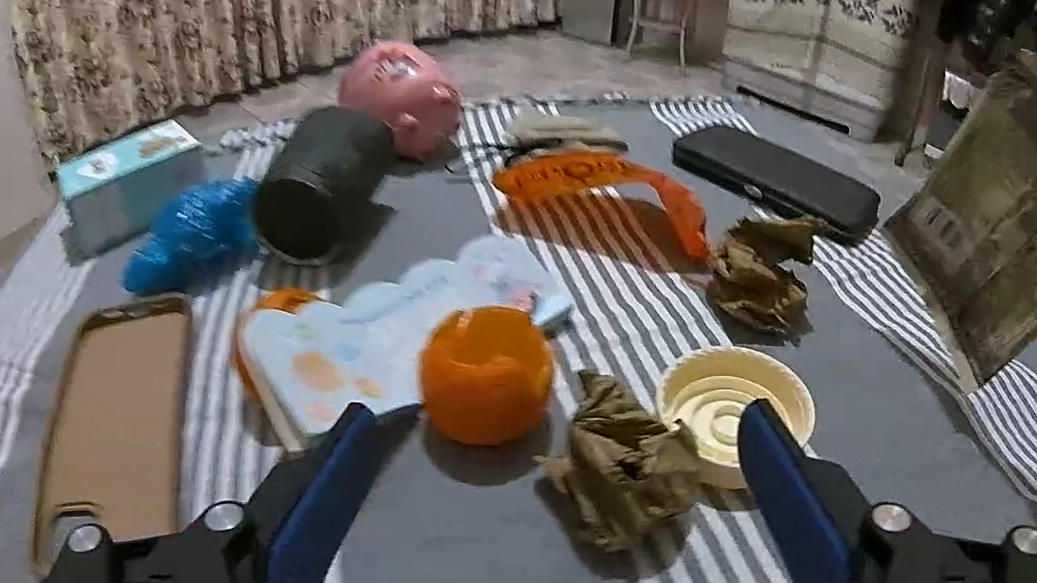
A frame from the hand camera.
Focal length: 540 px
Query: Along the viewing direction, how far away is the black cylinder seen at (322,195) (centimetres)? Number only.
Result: 23.6
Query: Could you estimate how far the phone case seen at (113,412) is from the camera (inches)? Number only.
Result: 6.5
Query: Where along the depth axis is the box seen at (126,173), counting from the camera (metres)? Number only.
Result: 0.260
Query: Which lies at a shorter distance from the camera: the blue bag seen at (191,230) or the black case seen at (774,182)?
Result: blue bag
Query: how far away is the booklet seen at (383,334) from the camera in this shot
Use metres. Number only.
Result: 0.200
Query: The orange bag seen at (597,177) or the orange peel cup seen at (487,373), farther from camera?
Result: orange bag
